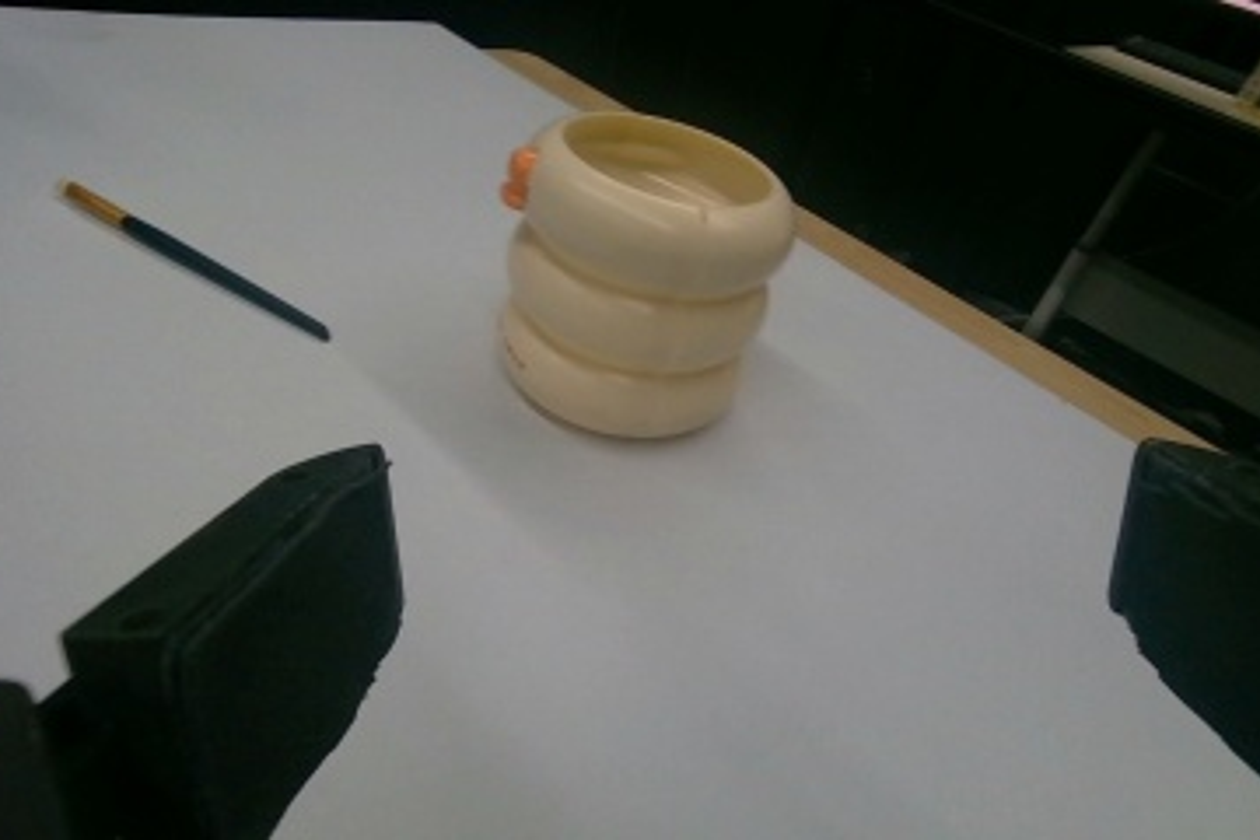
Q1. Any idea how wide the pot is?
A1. 96 millimeters

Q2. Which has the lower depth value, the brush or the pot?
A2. the pot

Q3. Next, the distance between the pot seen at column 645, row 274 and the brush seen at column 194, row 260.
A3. 198 millimeters

